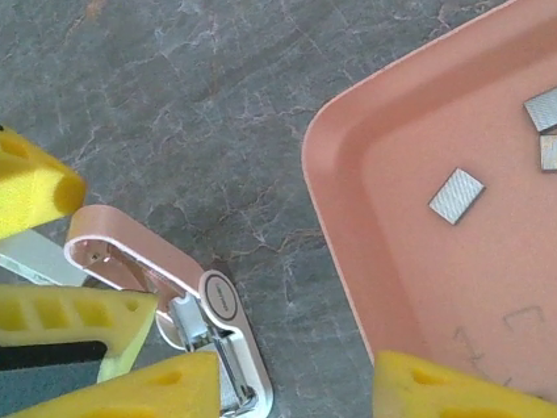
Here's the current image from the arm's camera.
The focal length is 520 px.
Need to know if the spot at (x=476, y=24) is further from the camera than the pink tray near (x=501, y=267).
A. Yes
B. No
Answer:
B. No
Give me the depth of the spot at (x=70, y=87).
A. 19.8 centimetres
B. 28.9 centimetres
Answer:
B. 28.9 centimetres
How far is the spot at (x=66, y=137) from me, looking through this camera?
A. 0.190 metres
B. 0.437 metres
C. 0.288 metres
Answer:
C. 0.288 metres
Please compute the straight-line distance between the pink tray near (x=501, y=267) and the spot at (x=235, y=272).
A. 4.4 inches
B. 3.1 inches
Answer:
A. 4.4 inches
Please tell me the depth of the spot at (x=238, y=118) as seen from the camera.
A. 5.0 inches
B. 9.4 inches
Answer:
B. 9.4 inches
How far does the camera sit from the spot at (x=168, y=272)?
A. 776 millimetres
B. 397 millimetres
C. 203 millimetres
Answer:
C. 203 millimetres
